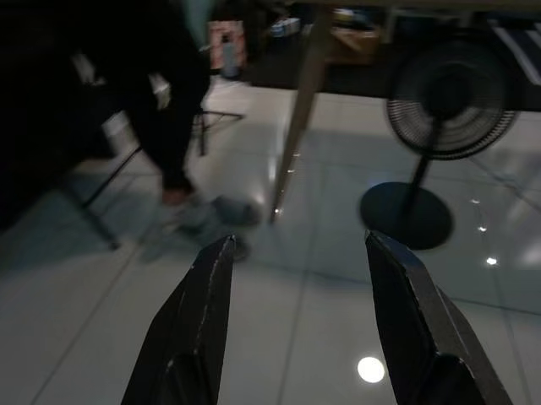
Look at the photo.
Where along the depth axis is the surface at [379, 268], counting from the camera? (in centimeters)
9.6 centimeters

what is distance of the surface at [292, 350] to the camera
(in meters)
0.834 meters

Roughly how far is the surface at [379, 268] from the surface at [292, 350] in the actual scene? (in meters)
0.813 meters

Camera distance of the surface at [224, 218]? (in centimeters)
110.0 centimeters

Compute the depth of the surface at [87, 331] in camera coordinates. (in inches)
34.5 inches

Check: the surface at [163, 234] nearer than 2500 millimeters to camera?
yes

